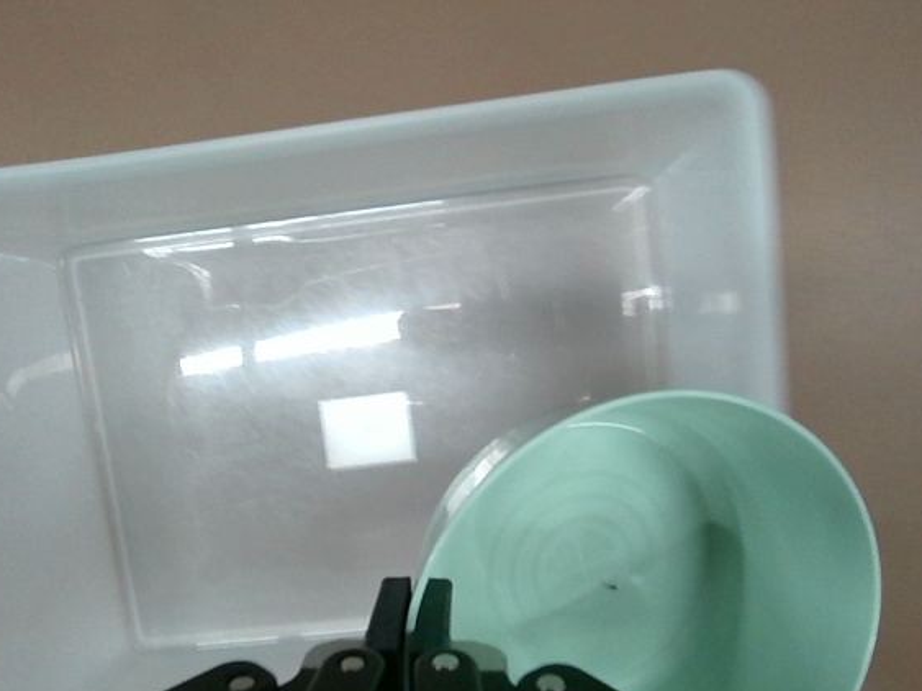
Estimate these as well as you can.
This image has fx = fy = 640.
Is the white sticker located at (x=369, y=428) narrow enough for fingers limited to a 10 cm opening? Write 1 for yes and 0 for no.
1

Regarding the picture, is the white sticker located at (x=369, y=428) down or up from the mint-green bowl located at (x=662, y=575)?
up

The mint-green bowl located at (x=662, y=575) is the target. Does the white sticker located at (x=369, y=428) need to go farther from the camera or closer to it to reach it? Answer with one word.
closer

